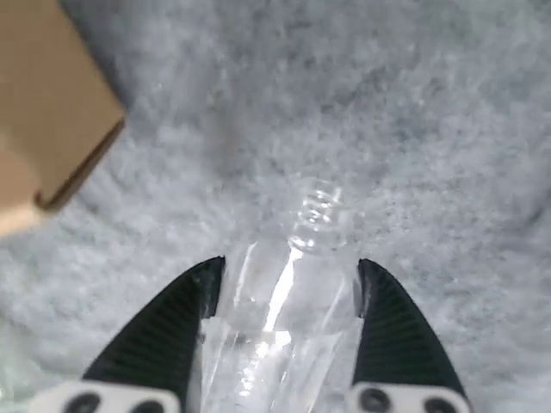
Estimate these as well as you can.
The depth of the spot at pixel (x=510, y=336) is 19cm.
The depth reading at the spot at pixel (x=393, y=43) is 12cm.
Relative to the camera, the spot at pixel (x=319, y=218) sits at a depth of 15cm.
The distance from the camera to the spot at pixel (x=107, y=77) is 12cm.
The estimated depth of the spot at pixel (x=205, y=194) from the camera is 14cm.
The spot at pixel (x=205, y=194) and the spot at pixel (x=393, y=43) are 8cm apart.
